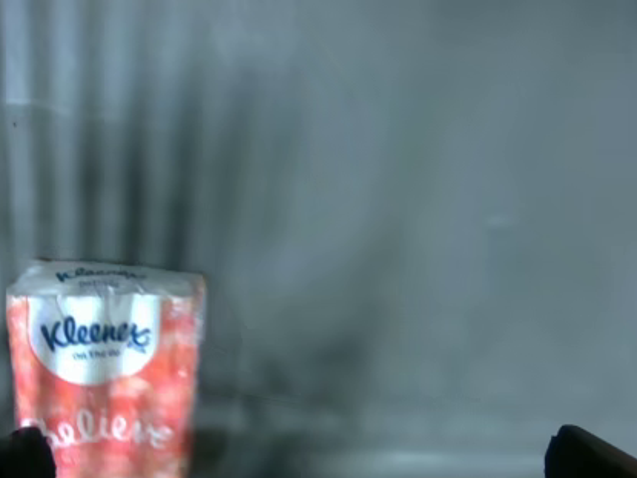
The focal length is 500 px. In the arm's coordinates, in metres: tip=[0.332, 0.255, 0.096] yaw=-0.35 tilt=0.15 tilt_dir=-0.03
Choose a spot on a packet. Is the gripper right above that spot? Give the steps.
Packet: pixel (105, 320)
Spot straight below the gripper: (266, 283)
Offset right in the picture ≈ -0.048 m
Offset up in the picture ≈ 0.002 m
Picture right, in the arm's axes = (cos(yaw), sin(yaw)) = (cos(-0.35), sin(-0.35)) = (0.939, -0.343)
Picture up, in the arm's axes = (-sin(yaw), cos(yaw)) = (0.343, 0.939)
Move = offset right × picture right + offset up × picture up = -0.048 × (0.939, -0.343) + 0.002 × (0.343, 0.939) = (-0.044, 0.018) m
New position = tip + move = (0.332, 0.255) + (-0.044, 0.018) = (0.288, 0.273) m
Length of the move = √((-0.044)² + 0.018²) = 0.048 m
Lined up (within 0.02 m)? 0.048 ≥ 0.02, so no
